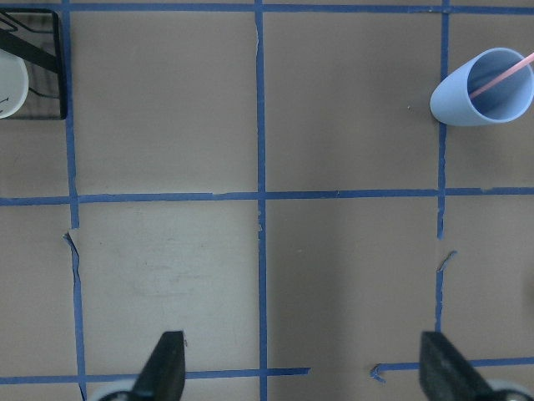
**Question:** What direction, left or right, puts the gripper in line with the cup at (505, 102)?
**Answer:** Easy: right.

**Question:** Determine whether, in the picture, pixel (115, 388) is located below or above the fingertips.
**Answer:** In the picture, pixel (115, 388) is below the fingertips.

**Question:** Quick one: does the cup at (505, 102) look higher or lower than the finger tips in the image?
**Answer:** The cup at (505, 102) is higher in the image.

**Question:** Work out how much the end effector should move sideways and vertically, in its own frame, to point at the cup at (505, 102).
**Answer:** You'd move 260 mm right and 142 mm up.

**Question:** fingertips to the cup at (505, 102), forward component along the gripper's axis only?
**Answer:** 300 mm.

